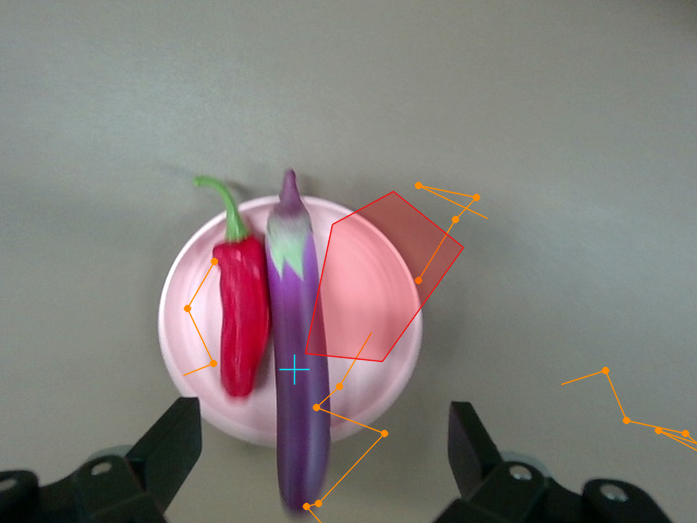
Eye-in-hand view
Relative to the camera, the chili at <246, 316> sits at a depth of 0.31 metres.
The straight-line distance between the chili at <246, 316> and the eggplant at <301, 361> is 0.05 metres.
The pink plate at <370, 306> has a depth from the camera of 0.35 metres.
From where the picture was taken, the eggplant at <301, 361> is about 0.30 metres away.
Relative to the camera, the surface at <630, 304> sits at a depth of 0.37 metres.
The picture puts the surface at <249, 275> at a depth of 0.30 metres.
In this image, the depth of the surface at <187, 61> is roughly 0.31 metres.
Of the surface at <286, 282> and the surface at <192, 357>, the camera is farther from the surface at <192, 357>.
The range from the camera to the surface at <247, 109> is 0.32 metres.
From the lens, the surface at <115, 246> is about 0.33 metres away.
